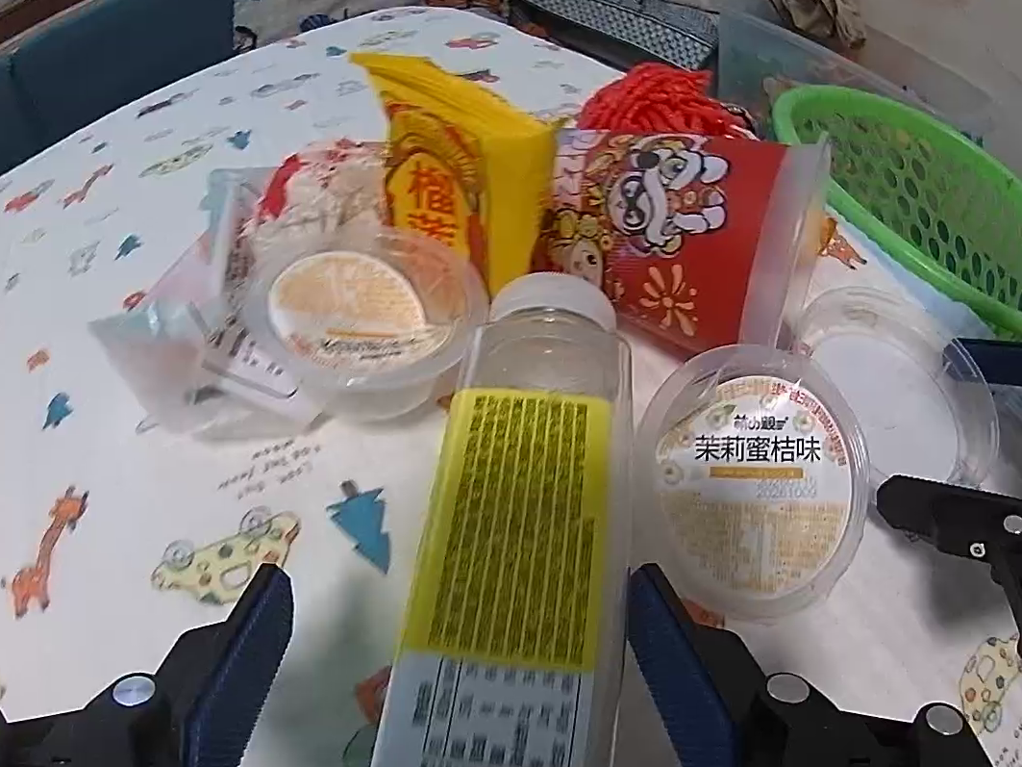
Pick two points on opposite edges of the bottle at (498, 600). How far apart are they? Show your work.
Real size ≈ 3.9 cm
Opposite edges: (412, 587), (623, 619)
Size in the image = √((623 − 412)² + (619 − 587)²) = 213 px
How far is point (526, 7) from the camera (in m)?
1.10
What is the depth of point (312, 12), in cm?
90.6
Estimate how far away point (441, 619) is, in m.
0.10
